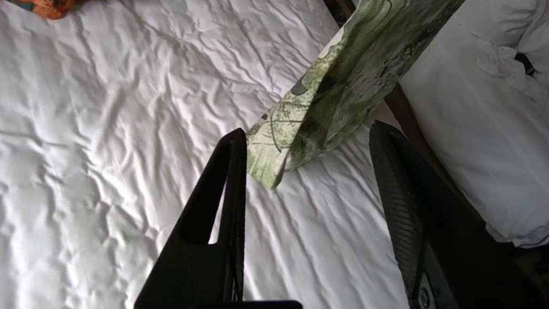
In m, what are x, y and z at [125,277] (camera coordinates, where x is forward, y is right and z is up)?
(0.525, -0.225, -0.185)

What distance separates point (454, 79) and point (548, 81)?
361 millimetres

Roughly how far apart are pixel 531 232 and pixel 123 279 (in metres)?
1.299

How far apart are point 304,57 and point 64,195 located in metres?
0.639

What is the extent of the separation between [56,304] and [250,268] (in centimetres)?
28.6

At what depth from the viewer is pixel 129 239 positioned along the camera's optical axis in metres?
0.556

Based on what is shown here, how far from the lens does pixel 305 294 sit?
609 millimetres

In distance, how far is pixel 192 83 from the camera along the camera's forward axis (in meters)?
0.751

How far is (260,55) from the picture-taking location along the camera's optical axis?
34.01 inches

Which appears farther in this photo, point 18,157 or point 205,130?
point 205,130

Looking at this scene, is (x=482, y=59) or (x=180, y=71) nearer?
(x=180, y=71)

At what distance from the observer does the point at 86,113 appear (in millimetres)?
636

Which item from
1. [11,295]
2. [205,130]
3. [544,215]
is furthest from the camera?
[544,215]

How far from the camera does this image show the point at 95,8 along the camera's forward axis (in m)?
0.766

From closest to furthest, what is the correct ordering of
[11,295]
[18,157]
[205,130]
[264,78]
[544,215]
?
[11,295] → [18,157] → [205,130] → [264,78] → [544,215]

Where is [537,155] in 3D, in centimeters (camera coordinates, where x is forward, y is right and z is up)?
(114.4, 88.2, -0.3)

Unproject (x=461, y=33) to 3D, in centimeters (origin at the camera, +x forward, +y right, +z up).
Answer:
(134.3, 73.4, 47.7)

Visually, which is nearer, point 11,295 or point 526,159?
point 11,295

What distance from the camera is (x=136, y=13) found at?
0.803m

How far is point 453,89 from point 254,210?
103.6 cm

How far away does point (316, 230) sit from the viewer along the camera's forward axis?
0.674 m

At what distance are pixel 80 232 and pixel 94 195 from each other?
0.214ft

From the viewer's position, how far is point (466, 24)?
1.335 m
